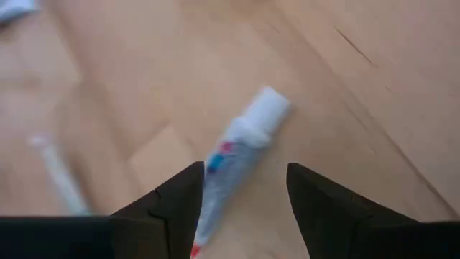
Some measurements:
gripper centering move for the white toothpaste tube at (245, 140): 3 mm to the left / 13 mm up
